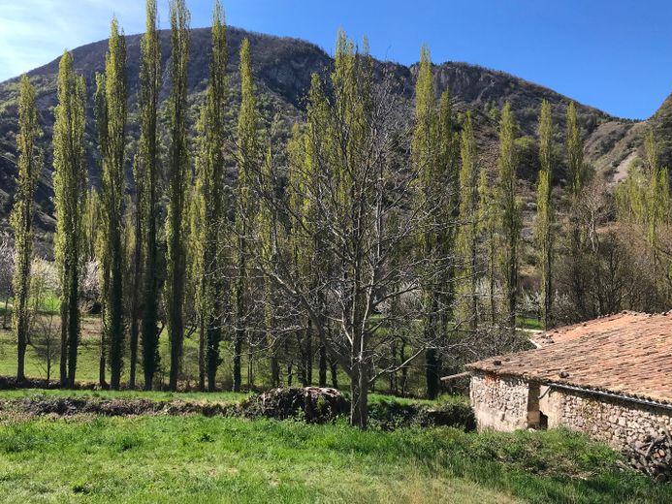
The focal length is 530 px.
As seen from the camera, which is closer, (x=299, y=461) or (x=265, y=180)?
(x=299, y=461)

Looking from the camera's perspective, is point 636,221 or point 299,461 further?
point 636,221

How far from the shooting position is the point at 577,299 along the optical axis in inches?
1087

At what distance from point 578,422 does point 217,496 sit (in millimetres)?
10070

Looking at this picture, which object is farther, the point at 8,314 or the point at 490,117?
the point at 490,117

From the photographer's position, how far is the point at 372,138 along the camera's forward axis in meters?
8.80

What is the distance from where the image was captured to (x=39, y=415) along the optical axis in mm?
12622

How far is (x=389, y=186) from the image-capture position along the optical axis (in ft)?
42.5

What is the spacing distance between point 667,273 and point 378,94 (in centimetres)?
2605

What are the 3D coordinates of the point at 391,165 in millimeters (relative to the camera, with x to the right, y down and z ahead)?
(1128, -1773, 10853)

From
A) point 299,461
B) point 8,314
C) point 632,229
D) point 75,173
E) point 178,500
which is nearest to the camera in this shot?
point 178,500

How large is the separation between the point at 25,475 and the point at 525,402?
1221 cm

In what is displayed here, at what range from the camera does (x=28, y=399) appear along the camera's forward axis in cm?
1457

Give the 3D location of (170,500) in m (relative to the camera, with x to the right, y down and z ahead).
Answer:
(-1.65, 2.47, 5.26)

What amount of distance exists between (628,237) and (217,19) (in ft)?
76.3

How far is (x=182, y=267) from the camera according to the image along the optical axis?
24.2m

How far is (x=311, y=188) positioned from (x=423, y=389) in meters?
21.1

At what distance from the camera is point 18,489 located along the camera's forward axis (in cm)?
572

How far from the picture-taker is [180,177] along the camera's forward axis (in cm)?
2394

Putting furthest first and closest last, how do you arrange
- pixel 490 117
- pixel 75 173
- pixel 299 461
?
pixel 490 117, pixel 75 173, pixel 299 461

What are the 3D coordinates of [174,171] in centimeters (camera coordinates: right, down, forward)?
(-728, -364, 2380)

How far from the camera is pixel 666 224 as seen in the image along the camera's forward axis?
101 feet

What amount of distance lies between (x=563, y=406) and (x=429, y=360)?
10.7 metres
